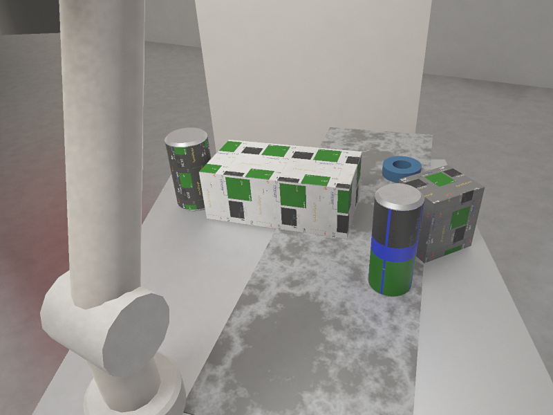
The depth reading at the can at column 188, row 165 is 27 inches.
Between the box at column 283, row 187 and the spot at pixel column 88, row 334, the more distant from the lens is the box at column 283, row 187.
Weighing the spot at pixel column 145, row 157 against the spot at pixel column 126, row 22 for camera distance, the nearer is the spot at pixel column 126, row 22.
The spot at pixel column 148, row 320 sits 14 inches from the camera.
